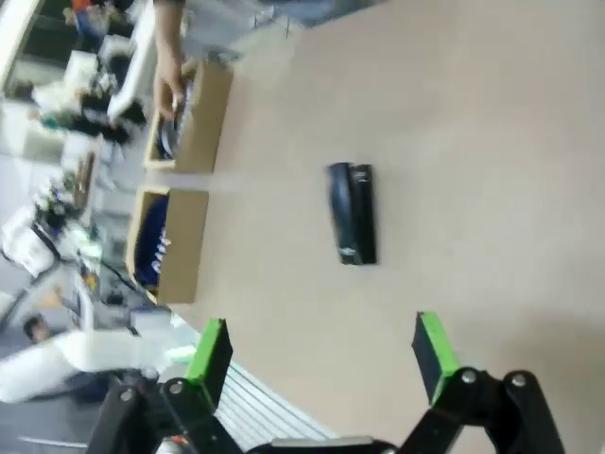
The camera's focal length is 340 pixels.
Q1. Estimate the physical length of the black stapler at (352,191) from the picture. Answer in inches. Digits only.
A1. 4.4

Q2. Which is further off, the box at (202,122) or the black stapler at (352,191)?
A2. box

